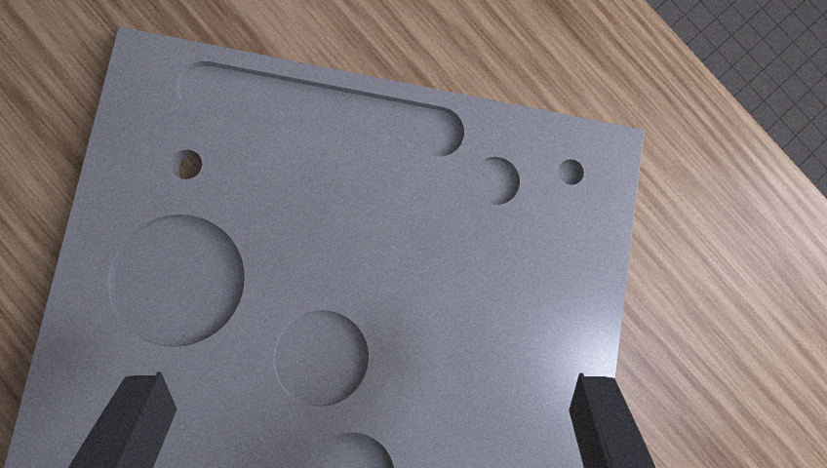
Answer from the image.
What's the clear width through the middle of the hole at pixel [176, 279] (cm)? 4.6
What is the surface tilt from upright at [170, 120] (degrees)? 90
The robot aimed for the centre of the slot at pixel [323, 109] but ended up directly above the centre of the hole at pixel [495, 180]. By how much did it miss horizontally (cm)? 6.9
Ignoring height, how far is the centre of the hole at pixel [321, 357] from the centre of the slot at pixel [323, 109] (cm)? 9.0
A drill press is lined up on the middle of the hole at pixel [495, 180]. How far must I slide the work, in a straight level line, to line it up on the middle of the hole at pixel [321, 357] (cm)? 9.0
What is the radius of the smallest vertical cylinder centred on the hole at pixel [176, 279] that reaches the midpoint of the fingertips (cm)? 7.3
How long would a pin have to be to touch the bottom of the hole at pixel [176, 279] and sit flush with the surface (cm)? 0.5
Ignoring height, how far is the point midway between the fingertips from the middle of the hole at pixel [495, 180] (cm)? 8.0
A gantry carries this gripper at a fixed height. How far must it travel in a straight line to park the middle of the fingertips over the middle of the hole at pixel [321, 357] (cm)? 1.7
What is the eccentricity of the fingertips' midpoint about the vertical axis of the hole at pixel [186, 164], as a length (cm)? 9.6
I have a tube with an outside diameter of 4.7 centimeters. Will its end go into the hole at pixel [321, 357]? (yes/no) No.
